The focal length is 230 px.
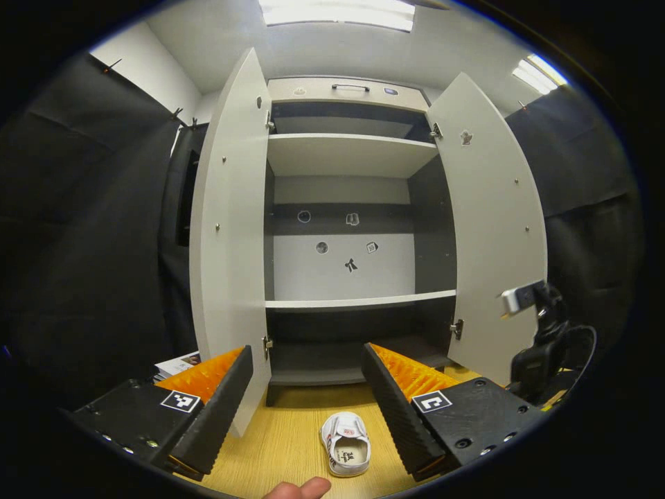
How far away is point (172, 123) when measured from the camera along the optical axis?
26.62 inches

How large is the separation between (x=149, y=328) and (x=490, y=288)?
106.6 cm

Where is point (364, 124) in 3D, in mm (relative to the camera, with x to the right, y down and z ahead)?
(108, -439, 581)

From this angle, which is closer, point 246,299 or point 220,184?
point 220,184

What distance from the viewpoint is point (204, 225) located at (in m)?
0.19

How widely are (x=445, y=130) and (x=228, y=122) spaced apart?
49.1 centimetres

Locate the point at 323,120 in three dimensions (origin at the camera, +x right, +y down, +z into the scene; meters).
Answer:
(-0.020, -0.439, 0.562)

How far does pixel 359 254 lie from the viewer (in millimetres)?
703

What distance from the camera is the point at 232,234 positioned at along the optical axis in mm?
267

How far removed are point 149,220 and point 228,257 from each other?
71.0 cm

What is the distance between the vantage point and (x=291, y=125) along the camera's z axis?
0.57m

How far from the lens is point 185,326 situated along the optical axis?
0.71 metres

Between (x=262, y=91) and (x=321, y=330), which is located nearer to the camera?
(x=262, y=91)

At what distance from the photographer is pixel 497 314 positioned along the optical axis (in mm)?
317

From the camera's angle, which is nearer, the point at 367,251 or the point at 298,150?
the point at 298,150

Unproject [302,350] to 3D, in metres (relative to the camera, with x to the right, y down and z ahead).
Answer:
(-0.080, 0.320, 0.557)

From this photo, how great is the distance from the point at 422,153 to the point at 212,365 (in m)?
0.65

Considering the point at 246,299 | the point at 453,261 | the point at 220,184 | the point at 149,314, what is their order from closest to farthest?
1. the point at 220,184
2. the point at 246,299
3. the point at 453,261
4. the point at 149,314

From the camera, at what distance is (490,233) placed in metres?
0.35

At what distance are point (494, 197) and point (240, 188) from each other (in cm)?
44.4

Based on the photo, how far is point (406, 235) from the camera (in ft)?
2.35

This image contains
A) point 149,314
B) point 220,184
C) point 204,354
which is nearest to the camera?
point 204,354

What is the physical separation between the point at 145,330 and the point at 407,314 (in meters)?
0.97
